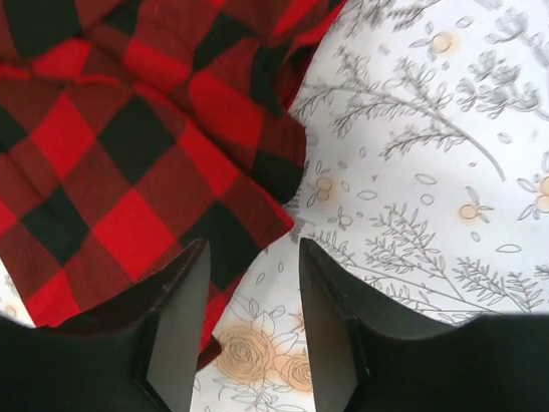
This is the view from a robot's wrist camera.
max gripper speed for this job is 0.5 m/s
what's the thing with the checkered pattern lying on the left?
a piece of plaid fabric
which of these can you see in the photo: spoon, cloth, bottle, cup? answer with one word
cloth
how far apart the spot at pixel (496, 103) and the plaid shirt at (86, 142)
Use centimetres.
Around 22.7 cm.
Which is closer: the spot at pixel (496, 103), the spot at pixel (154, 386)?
The spot at pixel (154, 386).
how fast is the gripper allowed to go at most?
it can go up to 0.5 m/s.
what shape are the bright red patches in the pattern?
diamonds or squares
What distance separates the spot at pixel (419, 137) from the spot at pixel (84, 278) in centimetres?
Around 21.1 cm.
